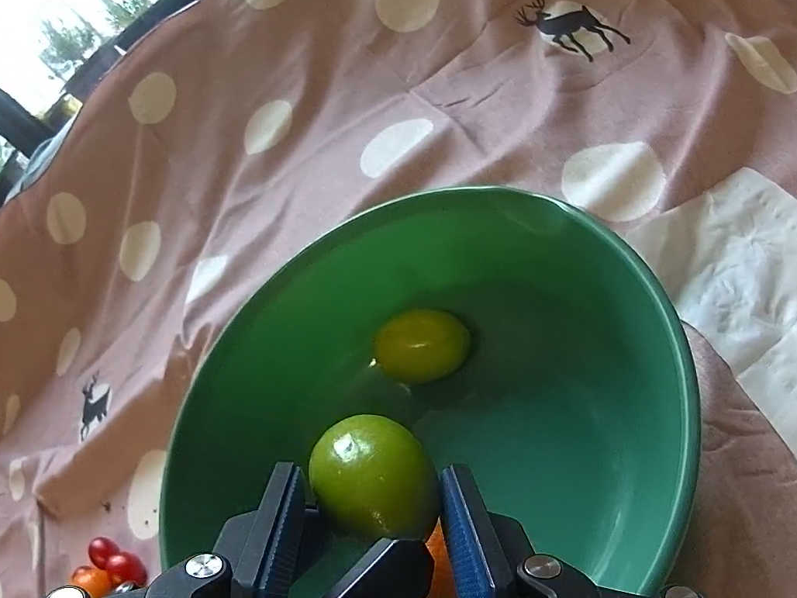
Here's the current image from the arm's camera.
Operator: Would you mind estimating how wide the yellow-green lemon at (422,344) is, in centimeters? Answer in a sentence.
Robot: The span of the yellow-green lemon at (422,344) from edge to edge is 4.8 centimeters.
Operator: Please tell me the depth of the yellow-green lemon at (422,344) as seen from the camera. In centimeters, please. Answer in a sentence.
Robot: In this image, the depth of the yellow-green lemon at (422,344) is roughly 21.9 centimeters.
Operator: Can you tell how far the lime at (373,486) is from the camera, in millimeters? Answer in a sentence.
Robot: The lime at (373,486) has a depth from the camera of 110 millimeters.
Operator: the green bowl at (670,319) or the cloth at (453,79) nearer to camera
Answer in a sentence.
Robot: Comparing the green bowl at (670,319) with the cloth at (453,79), the nearer to the camera is the green bowl.
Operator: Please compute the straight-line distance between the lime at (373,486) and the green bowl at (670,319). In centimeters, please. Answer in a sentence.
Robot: The distance from the lime at (373,486) to the green bowl at (670,319) is 8.8 centimeters.
